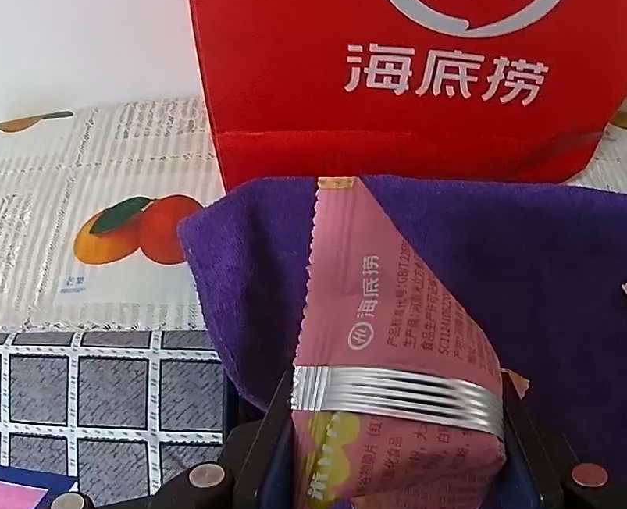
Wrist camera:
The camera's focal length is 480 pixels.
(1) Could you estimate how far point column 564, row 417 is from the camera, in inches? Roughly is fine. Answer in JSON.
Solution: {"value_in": 8}
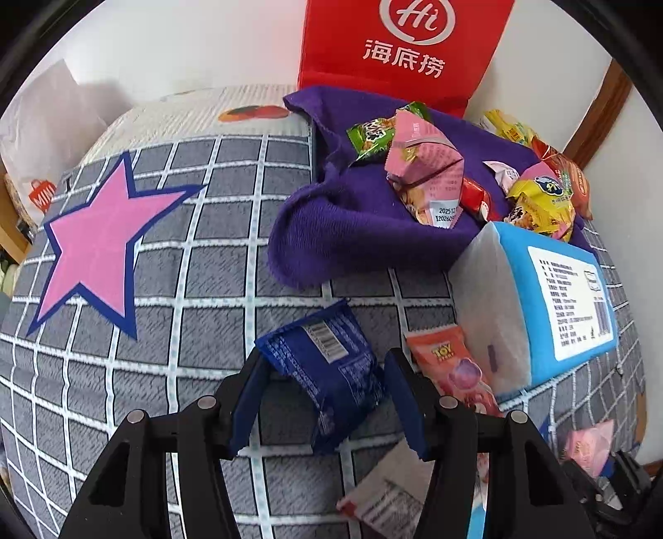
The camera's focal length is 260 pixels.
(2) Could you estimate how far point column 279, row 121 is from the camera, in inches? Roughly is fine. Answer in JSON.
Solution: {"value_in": 9}
